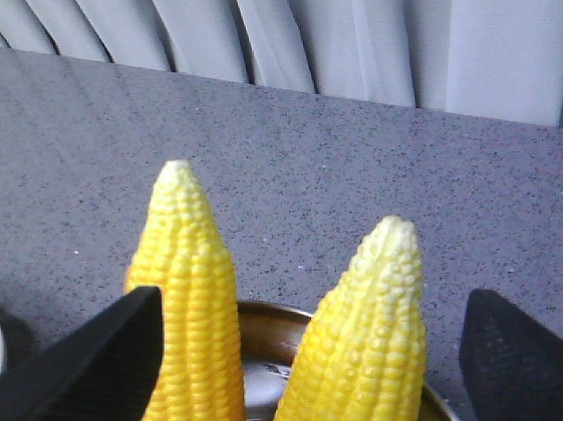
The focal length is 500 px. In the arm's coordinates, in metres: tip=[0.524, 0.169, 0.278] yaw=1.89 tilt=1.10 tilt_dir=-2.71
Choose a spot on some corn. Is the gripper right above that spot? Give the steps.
Corn: pixel (349, 401)
Spot straight below the gripper: (347, 400)
Offset right in the picture ≈ 0.000 m
Offset up in the picture ≈ 0.000 m
Picture right, in the arm's axes = (cos(yaw), sin(yaw)) = (cos(1.89), sin(1.89)) = (-0.314, 0.949)
Picture up, in the arm's axes = (-sin(yaw), cos(yaw)) = (-0.949, -0.314)
Move = offset right × picture right + offset up × picture up = 0.000 × (-0.314, 0.949) + 0.000 × (-0.949, -0.314) = (0.000, 0.000) m
Target = tip + move = (0.524, 0.169) + (0.000, 0.000) = (0.524, 0.169) m
Distance to move = √(0.000² + 0.000²) = 0.000 m
Lined up (within 0.02 m)? 0.000 < 0.02, so yes
